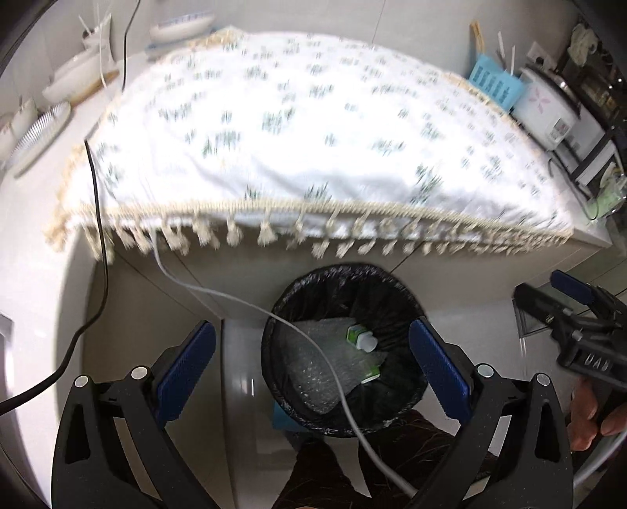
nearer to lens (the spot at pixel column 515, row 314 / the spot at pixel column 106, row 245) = spot at pixel column 106, row 245
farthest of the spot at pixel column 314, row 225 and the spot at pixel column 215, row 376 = spot at pixel column 215, row 376
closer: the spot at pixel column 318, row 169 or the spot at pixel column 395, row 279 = spot at pixel column 318, row 169
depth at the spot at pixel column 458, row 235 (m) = 0.275
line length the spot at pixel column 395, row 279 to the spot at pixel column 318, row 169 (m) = 0.272
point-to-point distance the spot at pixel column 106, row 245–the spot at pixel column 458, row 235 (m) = 0.404
